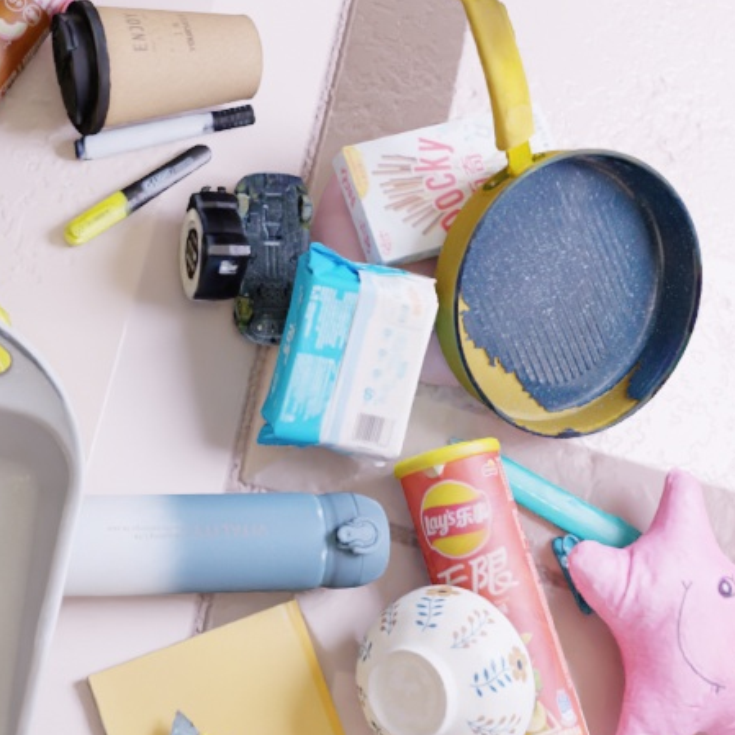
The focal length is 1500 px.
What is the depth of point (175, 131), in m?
1.044
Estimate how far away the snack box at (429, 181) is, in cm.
103.6
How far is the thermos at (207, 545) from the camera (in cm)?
94.6
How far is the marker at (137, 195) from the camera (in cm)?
103.8
